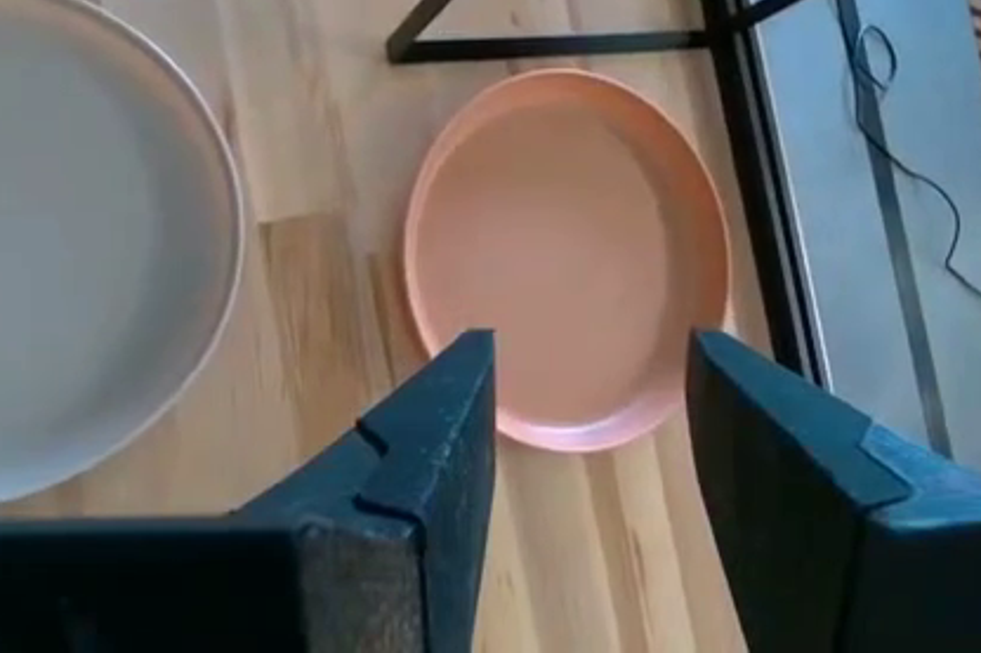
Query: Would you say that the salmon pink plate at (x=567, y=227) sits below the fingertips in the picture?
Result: no
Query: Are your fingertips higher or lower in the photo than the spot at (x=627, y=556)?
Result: higher
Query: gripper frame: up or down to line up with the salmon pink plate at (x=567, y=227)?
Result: down
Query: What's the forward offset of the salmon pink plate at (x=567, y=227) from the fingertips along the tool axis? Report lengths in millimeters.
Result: 276 mm
